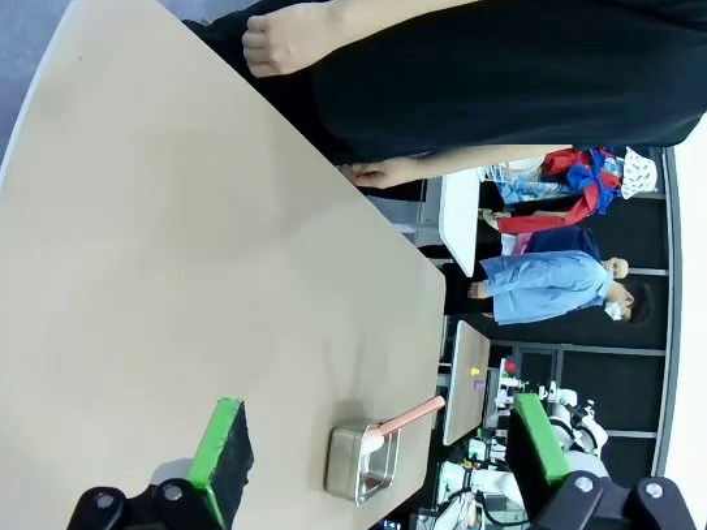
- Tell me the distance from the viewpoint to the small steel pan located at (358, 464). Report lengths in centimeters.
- 62.4 cm
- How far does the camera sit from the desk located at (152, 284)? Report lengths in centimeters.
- 35.9 cm
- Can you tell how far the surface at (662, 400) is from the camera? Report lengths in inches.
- 143.4 in
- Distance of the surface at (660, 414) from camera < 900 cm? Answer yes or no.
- Yes
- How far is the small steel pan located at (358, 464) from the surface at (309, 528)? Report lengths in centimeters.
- 12.4 cm
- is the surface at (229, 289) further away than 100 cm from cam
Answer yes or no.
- No
